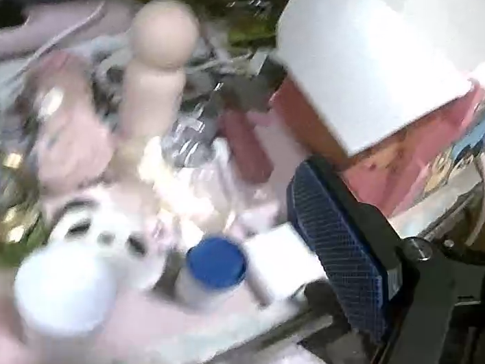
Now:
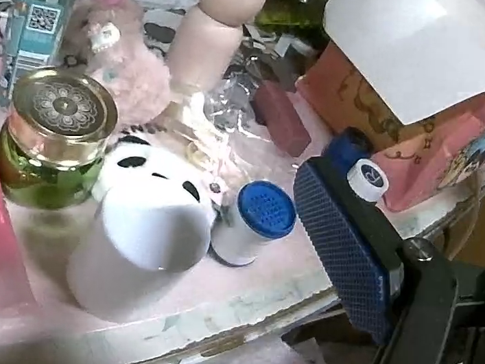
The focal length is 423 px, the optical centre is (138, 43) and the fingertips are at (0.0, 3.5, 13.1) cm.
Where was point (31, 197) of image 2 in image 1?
out of view
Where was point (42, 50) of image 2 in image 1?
out of view
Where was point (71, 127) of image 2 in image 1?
[4, 203]
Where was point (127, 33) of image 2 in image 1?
[72, 93]
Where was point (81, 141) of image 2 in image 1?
[18, 212]
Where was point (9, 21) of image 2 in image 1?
out of view
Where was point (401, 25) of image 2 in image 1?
[356, 36]
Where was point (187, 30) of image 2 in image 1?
[129, 82]
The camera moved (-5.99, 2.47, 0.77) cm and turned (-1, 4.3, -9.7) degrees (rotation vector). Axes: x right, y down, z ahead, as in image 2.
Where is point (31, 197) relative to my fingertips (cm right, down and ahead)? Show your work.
In image 1: out of view, so can't triangulate
Depth by eye ~ 16.8 cm
Right of the camera ~ -4.5 cm
Down from the camera ~ 6.5 cm
Offset = (right, down, depth) - fingertips = (-4.5, 6.5, 16.8) - (0.0, 3.5, 13.1) = (-4.5, 3.0, 3.7) cm
Would the fingertips close on that exact spot? no
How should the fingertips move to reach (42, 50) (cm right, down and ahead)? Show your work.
In image 1: out of view, so can't triangulate
Depth by eye ~ 19.2 cm
Right of the camera = (x - centre x) * depth / focal length = (42 - 138) * 19.2 / 423 = -4.4 cm
Down from the camera = (y - centre y) * depth / focal length = (50 - 43) * 19.2 / 423 = 0.3 cm
Offset = (right, down, depth) - fingertips = (-4.4, 0.3, 19.2) - (0.0, 3.5, 13.1) = (-4.4, -3.2, 6.1) cm
Would the fingertips close on that exact spot? no
